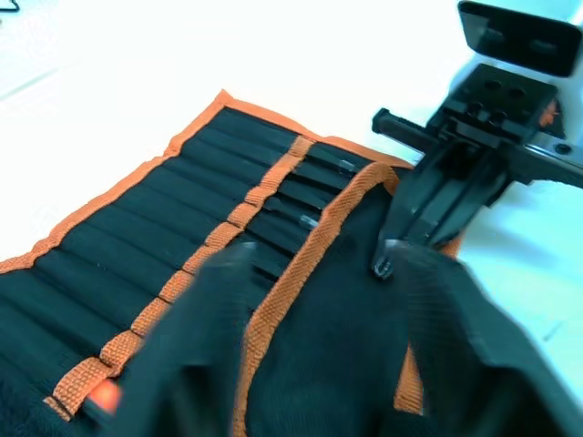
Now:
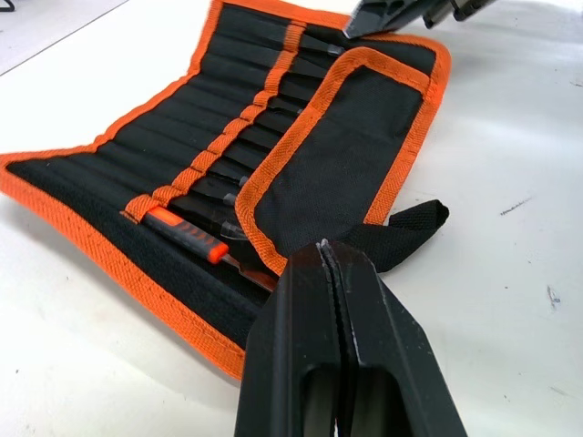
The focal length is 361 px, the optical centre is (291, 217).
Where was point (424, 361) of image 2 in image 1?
on the gripper
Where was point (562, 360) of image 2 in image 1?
out of view
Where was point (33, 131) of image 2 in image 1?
out of view
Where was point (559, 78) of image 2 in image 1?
hidden
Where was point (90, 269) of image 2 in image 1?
out of view
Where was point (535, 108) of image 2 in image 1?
[555, 203]
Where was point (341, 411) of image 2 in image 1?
on the gripper
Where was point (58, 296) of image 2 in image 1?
out of view
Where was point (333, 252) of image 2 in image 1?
on the gripper
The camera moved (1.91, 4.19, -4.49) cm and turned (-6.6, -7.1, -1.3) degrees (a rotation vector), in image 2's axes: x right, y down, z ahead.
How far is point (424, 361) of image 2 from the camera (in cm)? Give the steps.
In image 1: it moves with the camera, so can't triangulate
Estimated depth: about 6.0 cm
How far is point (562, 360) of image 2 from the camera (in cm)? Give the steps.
In image 1: out of view, so can't triangulate
Estimated depth: about 12.9 cm
